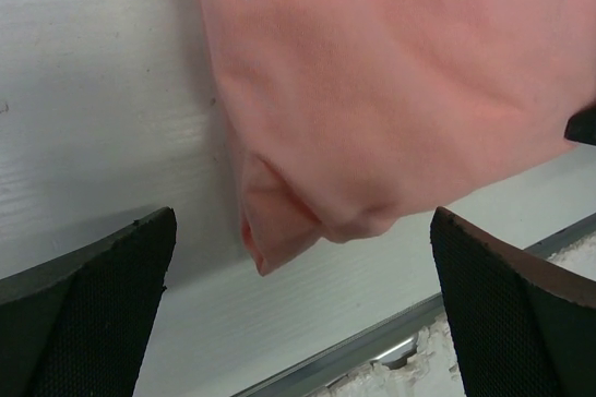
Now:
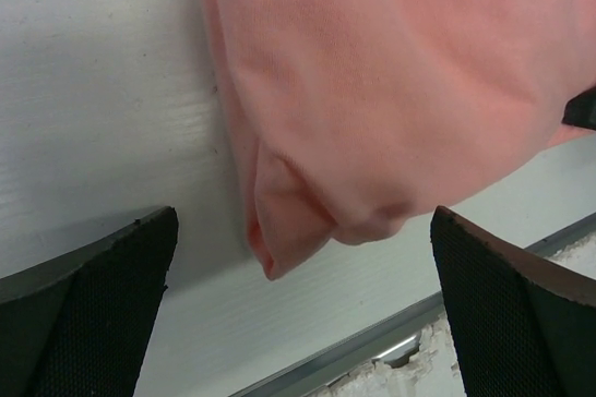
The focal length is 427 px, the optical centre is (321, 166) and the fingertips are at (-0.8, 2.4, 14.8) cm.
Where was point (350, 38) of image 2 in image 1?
[328, 48]
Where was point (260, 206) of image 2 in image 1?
[247, 206]
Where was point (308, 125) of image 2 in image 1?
[288, 129]
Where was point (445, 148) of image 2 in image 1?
[429, 151]
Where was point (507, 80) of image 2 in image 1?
[490, 88]
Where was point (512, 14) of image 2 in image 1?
[490, 22]
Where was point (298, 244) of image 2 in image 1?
[286, 242]
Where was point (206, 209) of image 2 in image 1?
[206, 212]
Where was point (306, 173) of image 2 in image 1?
[287, 175]
